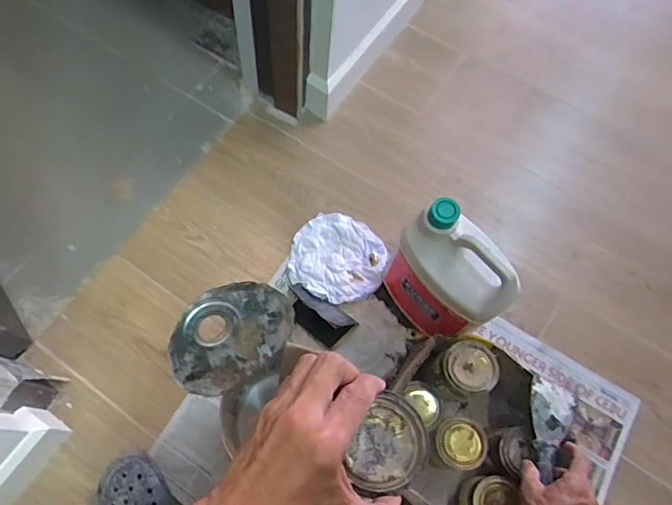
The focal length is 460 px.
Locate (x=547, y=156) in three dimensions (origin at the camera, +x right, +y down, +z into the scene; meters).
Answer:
(0.486, -0.220, 1.147)

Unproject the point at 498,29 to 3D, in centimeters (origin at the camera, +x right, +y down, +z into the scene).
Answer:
(39.7, -54.8, 122.5)

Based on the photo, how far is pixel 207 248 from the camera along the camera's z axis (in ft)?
2.802

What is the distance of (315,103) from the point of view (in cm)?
96.7

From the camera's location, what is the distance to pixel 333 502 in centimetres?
27.3

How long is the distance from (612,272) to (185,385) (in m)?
0.778

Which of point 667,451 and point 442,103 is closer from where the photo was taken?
point 667,451

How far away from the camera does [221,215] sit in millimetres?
881

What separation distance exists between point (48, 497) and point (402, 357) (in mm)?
599

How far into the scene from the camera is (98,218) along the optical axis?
0.882 metres

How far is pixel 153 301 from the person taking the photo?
80.4 centimetres

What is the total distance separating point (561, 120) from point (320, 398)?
0.984 m

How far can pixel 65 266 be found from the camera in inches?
32.66

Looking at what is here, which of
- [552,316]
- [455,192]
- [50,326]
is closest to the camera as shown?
[50,326]

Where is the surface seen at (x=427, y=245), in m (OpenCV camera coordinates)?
(0.128, -0.009, 0.682)

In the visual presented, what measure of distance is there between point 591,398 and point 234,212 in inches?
27.97

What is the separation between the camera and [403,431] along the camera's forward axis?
0.331m

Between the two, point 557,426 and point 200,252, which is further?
point 200,252

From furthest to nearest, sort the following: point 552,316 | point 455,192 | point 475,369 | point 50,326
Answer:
point 455,192 > point 552,316 > point 50,326 > point 475,369

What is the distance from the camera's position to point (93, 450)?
0.694 meters

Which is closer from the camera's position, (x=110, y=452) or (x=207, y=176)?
(x=110, y=452)

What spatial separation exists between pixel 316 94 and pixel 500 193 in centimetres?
44.8

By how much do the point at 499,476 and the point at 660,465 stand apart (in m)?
0.312
